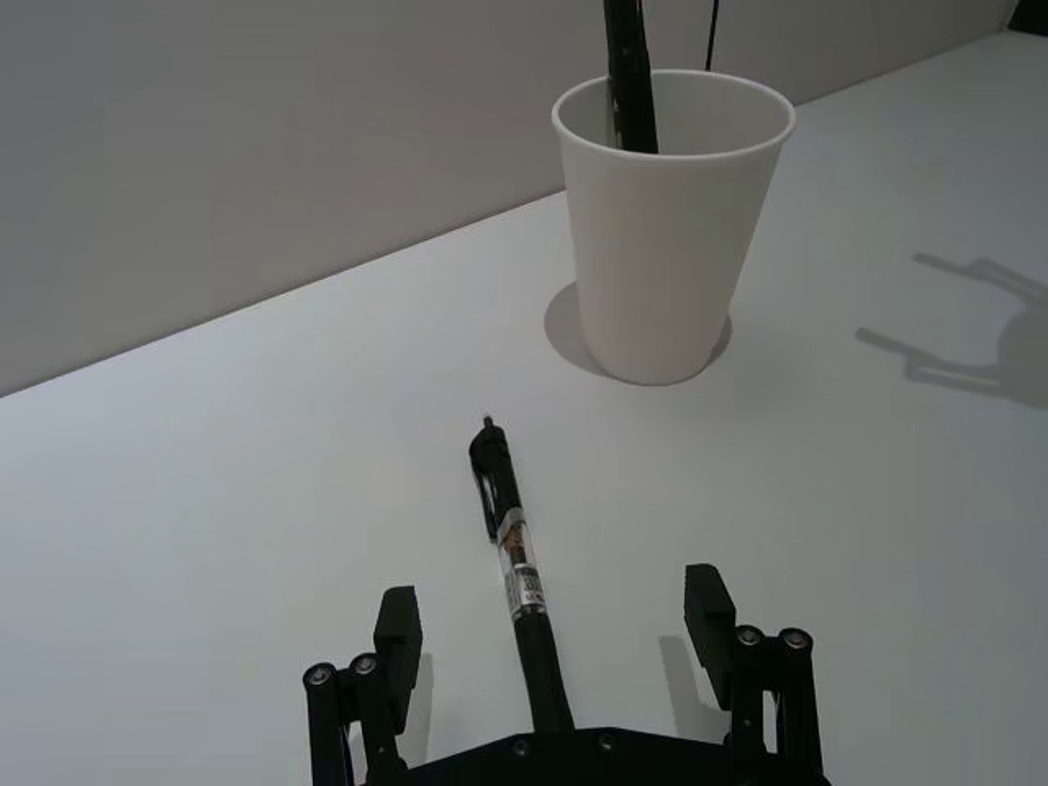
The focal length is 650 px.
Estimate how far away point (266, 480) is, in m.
0.263
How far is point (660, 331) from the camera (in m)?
0.273
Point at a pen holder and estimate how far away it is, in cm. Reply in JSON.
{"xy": [670, 228], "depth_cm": 23.1}
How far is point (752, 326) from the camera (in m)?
0.333
